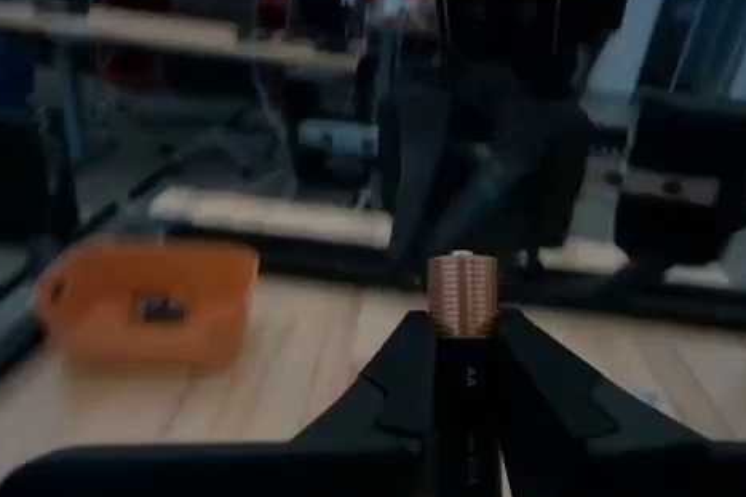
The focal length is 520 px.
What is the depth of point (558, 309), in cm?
55.0
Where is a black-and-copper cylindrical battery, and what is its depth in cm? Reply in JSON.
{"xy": [460, 272], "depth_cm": 10.2}
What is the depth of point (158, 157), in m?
2.964
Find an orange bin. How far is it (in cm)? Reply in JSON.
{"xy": [141, 298], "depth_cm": 45.7}
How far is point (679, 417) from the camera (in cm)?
42.7
